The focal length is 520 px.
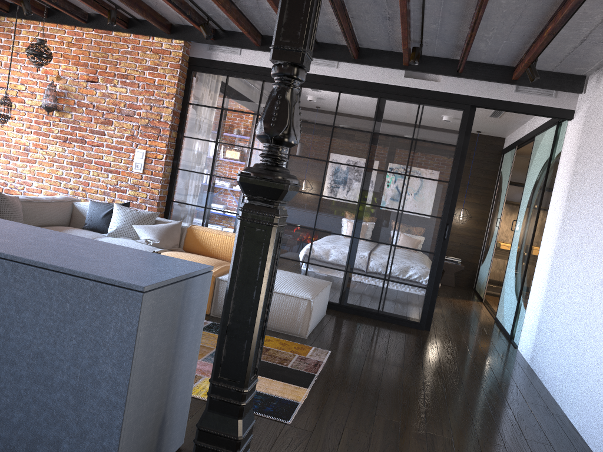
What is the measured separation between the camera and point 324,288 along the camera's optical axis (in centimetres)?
495

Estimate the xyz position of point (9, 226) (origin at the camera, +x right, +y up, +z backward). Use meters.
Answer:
(-1.31, 0.01, -2.34)

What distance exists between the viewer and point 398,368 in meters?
4.06

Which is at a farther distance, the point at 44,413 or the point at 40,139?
the point at 40,139

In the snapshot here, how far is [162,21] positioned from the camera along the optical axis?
17.9ft

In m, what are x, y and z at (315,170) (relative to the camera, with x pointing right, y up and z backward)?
(0.15, 0.64, -5.65)

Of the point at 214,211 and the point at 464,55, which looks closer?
the point at 464,55

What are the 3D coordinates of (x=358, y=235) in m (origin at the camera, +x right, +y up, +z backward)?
(0.61, -0.07, -5.58)

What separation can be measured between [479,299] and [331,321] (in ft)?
13.1

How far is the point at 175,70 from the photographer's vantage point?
5.72 meters

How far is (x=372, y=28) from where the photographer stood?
4.60m

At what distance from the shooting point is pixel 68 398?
1.79m

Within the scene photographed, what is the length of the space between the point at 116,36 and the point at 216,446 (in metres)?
5.20

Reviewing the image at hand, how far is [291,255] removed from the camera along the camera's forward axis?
5742 mm

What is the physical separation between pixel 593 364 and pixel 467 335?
2247mm

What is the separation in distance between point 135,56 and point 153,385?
4.80m

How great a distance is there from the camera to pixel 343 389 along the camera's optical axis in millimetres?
3419

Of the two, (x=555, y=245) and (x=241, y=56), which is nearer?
(x=555, y=245)

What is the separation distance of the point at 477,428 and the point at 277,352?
1.46 metres

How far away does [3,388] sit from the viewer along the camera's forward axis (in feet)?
6.04

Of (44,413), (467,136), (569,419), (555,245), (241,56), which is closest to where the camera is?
(44,413)

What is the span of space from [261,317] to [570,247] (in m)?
3.41

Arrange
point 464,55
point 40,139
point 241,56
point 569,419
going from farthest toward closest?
point 40,139 > point 241,56 > point 464,55 > point 569,419
